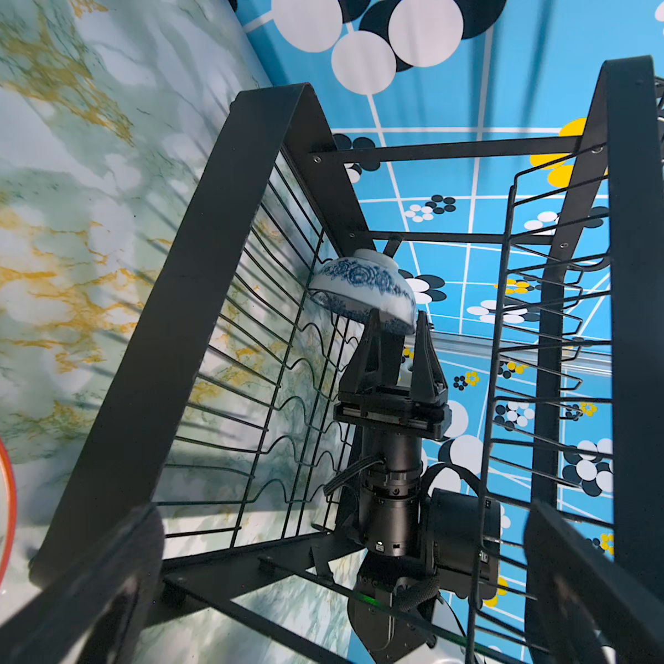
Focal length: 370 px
forward reach from the jaw tips to the glossy blue-and-white bowl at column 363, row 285: 25.8 cm
